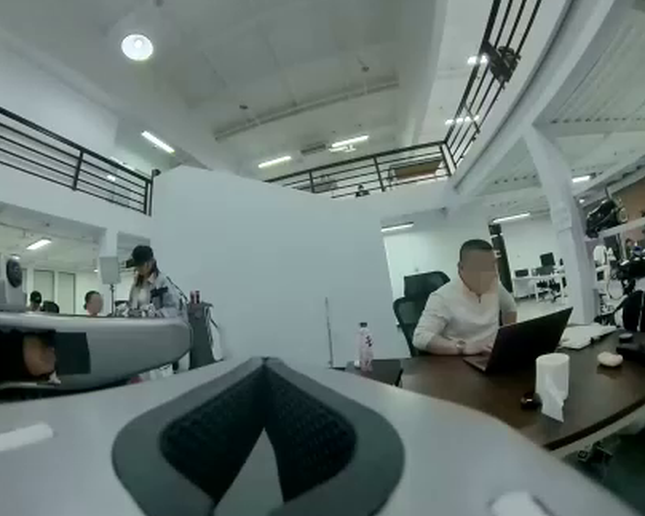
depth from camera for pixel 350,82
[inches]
194.4 in
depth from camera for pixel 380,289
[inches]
120.8 in
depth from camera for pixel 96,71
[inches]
92.7 in
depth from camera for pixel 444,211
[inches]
193.3 in
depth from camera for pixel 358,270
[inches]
123.3 in
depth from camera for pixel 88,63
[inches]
84.8 in
